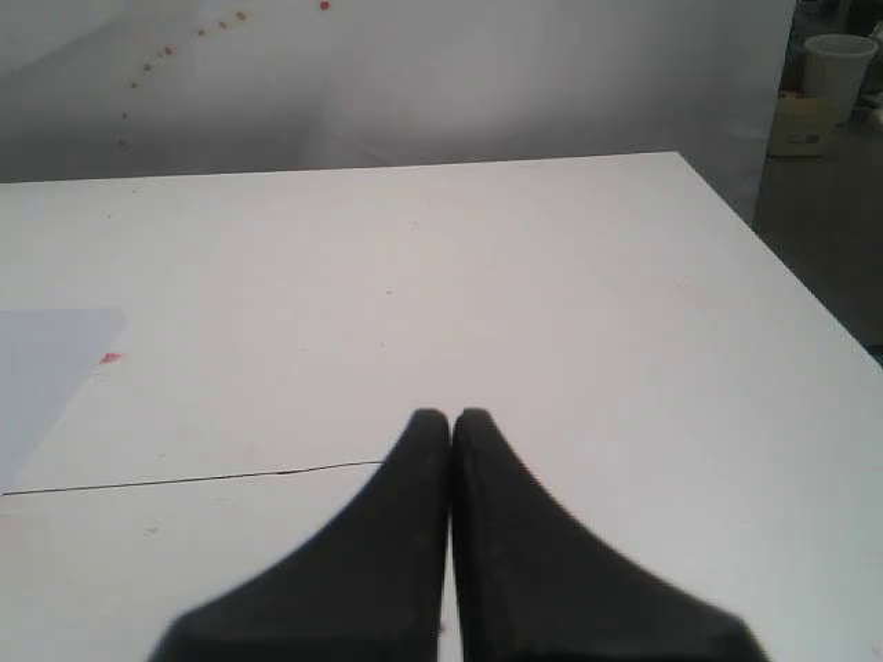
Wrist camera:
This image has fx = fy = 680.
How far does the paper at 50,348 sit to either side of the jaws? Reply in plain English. Taken left-right from the claw, the paper at 50,348 is located 9.7 inches left.
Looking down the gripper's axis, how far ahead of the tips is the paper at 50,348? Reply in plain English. In the pointing direction, the distance still to close between the jaws and the paper at 50,348 is 11.8 inches.
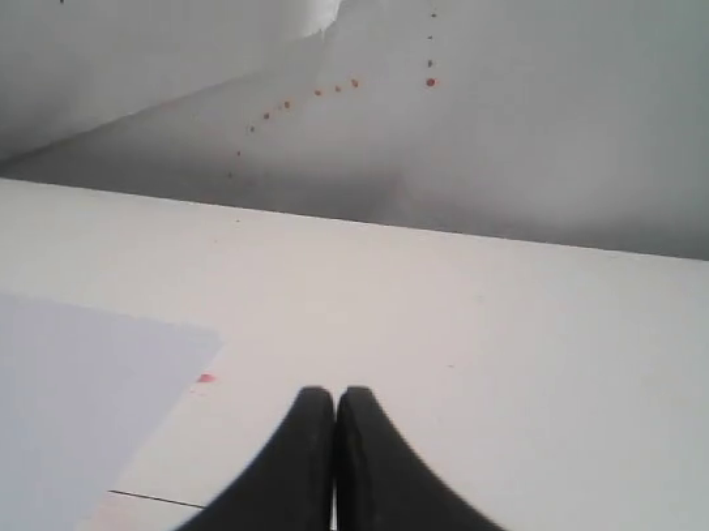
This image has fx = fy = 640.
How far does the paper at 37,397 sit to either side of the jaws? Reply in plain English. Taken left-right from the claw, the paper at 37,397 is located 7.6 inches left.
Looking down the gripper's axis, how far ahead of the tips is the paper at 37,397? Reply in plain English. In the pointing direction, the distance still to close between the jaws and the paper at 37,397 is 11.2 inches.
